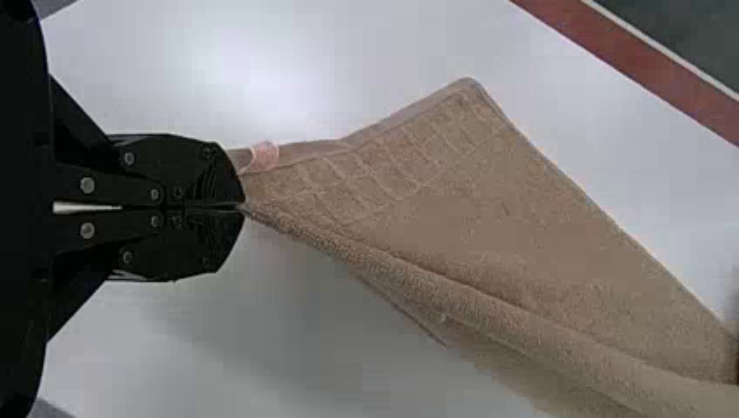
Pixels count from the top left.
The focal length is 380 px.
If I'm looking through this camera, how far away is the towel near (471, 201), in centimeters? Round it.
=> 32 cm
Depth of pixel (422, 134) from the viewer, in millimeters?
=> 341 mm
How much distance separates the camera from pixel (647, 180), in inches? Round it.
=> 16 in
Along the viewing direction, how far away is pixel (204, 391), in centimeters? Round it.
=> 21 cm
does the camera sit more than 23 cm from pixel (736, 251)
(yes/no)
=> yes
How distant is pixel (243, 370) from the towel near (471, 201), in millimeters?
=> 215 mm
